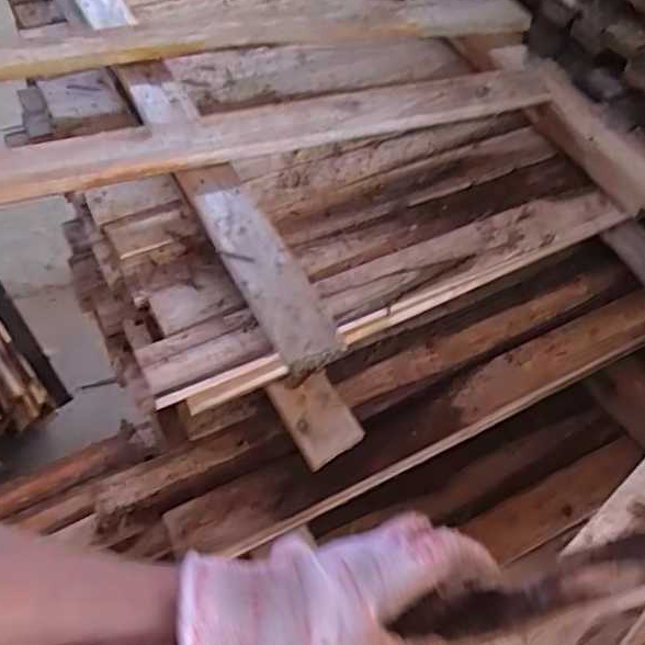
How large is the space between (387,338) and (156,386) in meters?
0.19

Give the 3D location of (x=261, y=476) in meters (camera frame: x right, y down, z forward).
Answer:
(-0.042, 0.107, 0.443)

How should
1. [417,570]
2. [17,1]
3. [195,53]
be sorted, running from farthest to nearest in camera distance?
[17,1] → [195,53] → [417,570]

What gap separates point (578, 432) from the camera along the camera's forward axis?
1.793 feet

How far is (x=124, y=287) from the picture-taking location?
476 mm

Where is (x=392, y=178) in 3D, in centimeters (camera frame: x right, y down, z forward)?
(6.1, -12.5, 53.9)

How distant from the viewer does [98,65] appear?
56.2 centimetres

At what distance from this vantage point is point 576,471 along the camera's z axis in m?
0.51

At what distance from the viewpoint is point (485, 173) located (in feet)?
1.80

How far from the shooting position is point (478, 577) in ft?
1.16

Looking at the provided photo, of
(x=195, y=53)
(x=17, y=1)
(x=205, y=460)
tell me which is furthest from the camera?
(x=17, y=1)

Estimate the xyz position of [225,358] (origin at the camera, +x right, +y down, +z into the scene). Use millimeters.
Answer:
(-65, 24, 429)

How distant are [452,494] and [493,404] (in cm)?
8.3

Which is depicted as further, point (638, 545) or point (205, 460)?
point (205, 460)

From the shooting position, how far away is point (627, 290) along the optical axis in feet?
1.80

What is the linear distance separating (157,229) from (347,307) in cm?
16.4

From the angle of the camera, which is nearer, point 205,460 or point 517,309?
point 205,460

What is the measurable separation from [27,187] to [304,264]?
20.5 centimetres

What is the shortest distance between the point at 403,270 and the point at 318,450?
15.1 cm

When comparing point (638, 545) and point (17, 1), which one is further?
point (17, 1)

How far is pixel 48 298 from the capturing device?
223.2 cm

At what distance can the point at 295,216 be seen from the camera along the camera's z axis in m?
0.51

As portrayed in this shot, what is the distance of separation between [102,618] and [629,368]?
0.46 m
